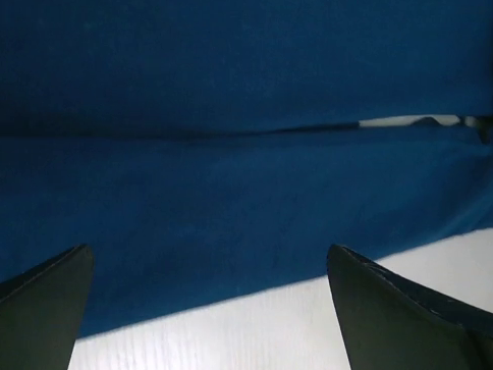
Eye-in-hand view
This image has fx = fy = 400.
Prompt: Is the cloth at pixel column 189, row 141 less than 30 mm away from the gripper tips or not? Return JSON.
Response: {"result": false}

